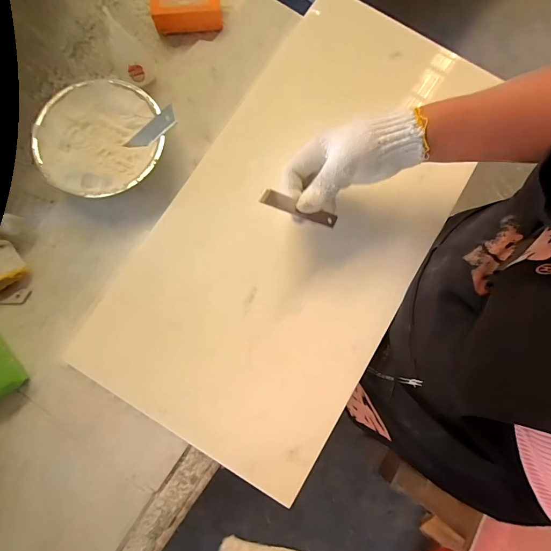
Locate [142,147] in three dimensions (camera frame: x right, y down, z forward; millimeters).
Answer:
(-160, -153, 397)

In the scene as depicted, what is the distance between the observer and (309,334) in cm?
39.3

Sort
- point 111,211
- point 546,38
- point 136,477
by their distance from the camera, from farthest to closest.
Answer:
point 546,38 → point 111,211 → point 136,477

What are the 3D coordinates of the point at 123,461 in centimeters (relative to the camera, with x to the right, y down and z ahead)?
(-16.9, 20.8, 37.0)

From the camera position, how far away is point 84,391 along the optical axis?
0.378 metres

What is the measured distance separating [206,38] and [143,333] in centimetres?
41.0

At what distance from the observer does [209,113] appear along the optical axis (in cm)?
43.4

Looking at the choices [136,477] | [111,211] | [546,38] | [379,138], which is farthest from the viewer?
[546,38]

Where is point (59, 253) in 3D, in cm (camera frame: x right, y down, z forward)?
(-26.4, -2.7, 40.4)

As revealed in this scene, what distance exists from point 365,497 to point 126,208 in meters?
1.261

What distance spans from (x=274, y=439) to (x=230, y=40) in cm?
51.1

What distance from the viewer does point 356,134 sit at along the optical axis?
31.0 cm

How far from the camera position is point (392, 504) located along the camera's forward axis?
1161mm

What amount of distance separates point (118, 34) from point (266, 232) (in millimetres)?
290

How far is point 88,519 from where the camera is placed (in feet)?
1.189

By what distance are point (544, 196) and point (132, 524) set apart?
18.60 inches

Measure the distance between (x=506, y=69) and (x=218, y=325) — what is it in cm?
170.2

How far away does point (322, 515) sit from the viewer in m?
1.140

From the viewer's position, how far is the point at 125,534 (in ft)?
1.194

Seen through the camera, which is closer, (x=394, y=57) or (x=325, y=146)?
(x=325, y=146)

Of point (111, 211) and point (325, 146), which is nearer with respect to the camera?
point (325, 146)

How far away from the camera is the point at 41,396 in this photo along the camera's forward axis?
380 mm
